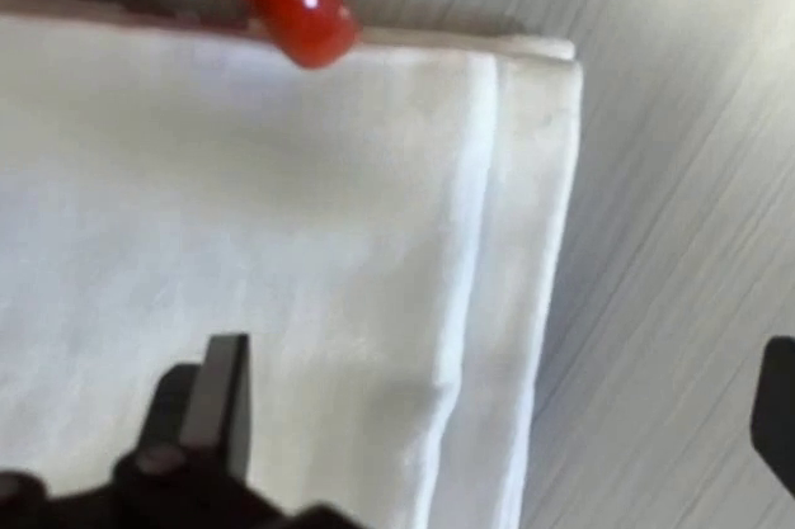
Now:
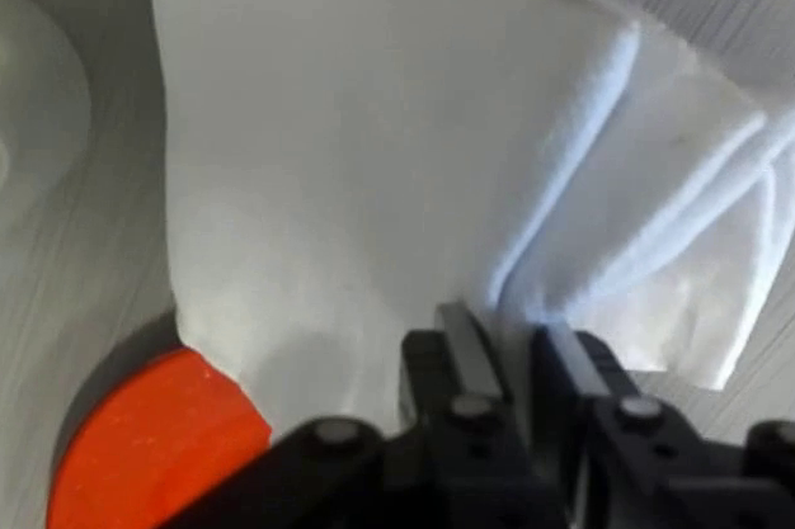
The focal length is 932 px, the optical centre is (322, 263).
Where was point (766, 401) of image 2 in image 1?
out of view
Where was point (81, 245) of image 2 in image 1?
out of view
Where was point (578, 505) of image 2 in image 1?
on the gripper
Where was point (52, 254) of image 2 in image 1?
out of view
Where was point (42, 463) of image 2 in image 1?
out of view
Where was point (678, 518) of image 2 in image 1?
on the gripper
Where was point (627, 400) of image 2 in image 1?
on the gripper
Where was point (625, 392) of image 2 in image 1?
on the gripper
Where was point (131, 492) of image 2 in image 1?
out of view
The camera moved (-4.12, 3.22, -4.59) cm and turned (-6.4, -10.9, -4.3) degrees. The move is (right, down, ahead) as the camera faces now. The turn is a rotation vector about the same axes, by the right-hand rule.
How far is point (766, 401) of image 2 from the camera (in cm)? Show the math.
In image 1: out of view, so can't triangulate
Depth by eye ≈ 27.6 cm
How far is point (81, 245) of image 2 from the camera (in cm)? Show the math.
In image 1: out of view, so can't triangulate
Depth by eye ≈ 32.0 cm
